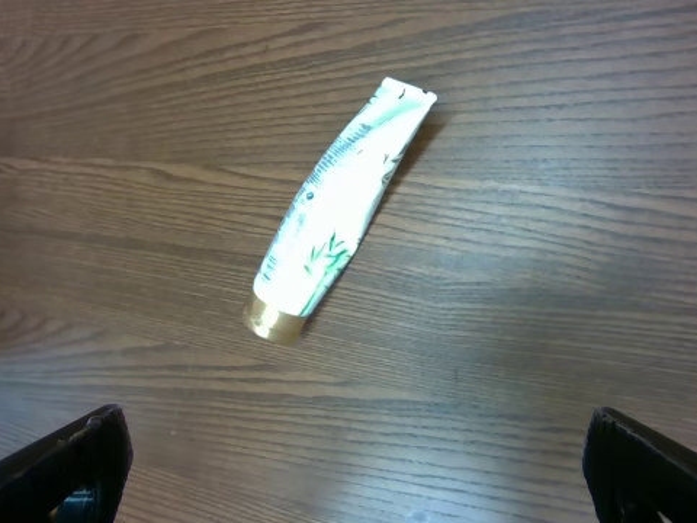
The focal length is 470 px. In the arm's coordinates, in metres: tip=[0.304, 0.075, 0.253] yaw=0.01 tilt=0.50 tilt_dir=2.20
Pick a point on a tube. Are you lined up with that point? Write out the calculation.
Tube: at (324, 224)
Going straight down, the gripper lands at: (464, 298)
Offset right in the image ≈ -0.094 m
Offset up in the image ≈ 0.053 m
Image right, in the arm's axes = (cos(yaw), sin(yaw)) = (cos(0.01), sin(0.01)) = (1.000, 0.010)
Image up, in the arm's axes = (-sin(yaw), cos(yaw)) = (-0.010, 1.000)
Move = offset right * image right + offset up * image up = -0.094 * (1.000, 0.010) + 0.053 * (-0.010, 1.000) = (-0.095, 0.052) m
Target = tip + move = (0.304, 0.075) + (-0.095, 0.052) = (0.209, 0.127) m
Distance to move = sqrt((-0.095)^2 + 0.052^2) = 0.108 m
Lined up (within 0.02 m)? 0.108 >= 0.02, so no
